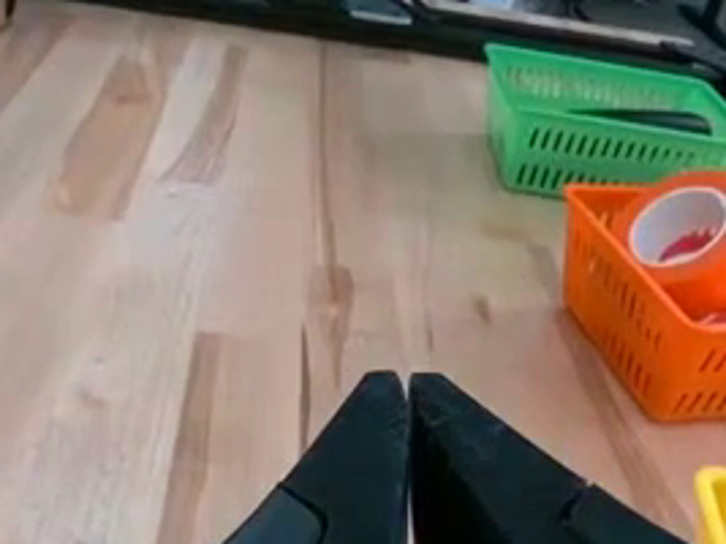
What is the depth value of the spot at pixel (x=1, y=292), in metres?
0.360 metres
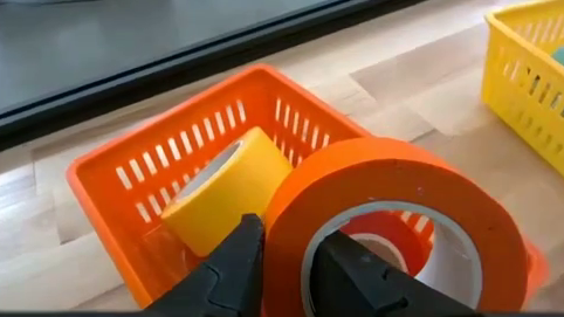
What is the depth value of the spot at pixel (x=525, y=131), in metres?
0.235 metres
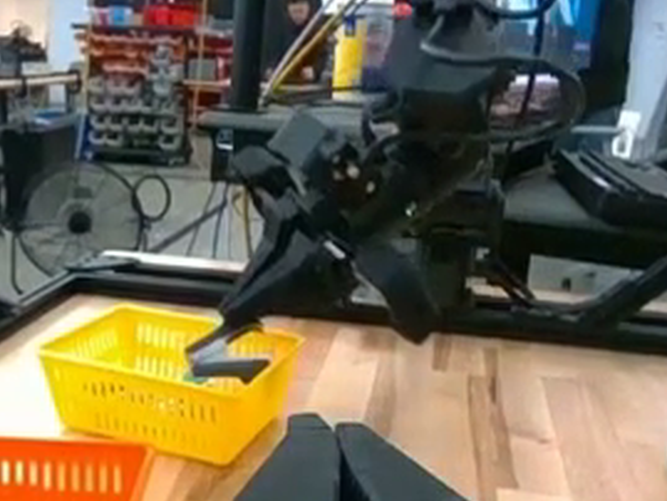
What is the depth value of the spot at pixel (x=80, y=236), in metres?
3.469 metres
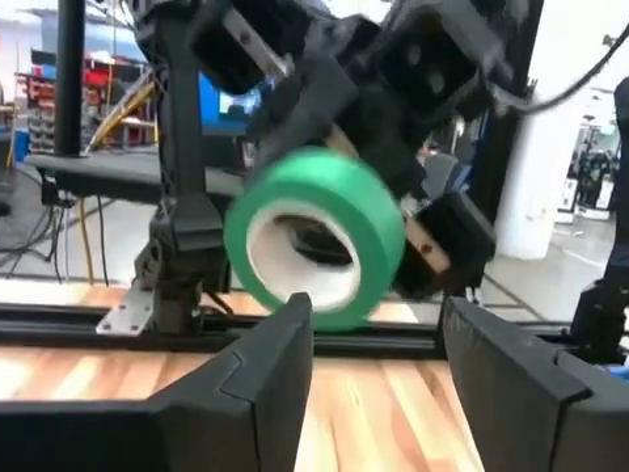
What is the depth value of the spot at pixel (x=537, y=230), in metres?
3.932 metres
